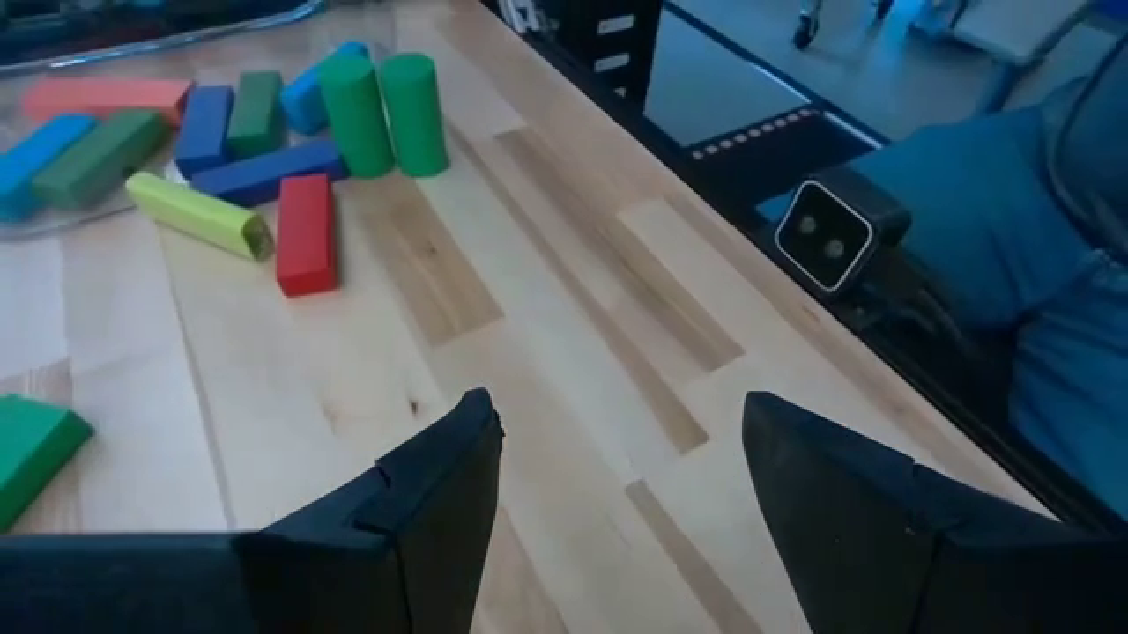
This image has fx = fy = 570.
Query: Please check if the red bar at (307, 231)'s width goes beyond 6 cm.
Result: No.
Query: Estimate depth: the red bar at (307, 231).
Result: Close to 28.1 cm.
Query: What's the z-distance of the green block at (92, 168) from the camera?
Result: The green block at (92, 168) sits about 29.9 cm away.
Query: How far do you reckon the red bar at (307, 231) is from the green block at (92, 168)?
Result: That's roughly 13.0 cm.
